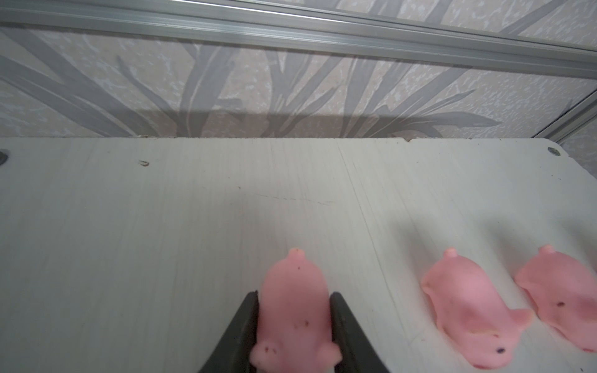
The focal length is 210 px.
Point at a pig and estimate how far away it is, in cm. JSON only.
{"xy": [483, 328], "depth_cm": 9.2}
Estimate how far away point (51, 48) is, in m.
0.219
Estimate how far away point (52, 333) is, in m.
0.086
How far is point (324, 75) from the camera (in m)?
0.298
